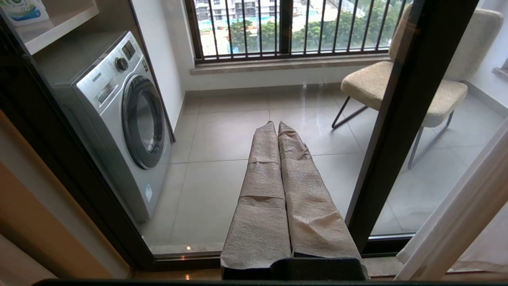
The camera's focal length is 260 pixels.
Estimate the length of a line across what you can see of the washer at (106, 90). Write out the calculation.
True span ~ 84.9 cm
Opposite edges: (77, 35), (160, 190)
Apparent span = sqrt((160 - 77)**2 + (190 - 35)**2) = 176 px
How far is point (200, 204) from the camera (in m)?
1.46
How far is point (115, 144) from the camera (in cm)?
103.0
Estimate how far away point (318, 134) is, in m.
1.80
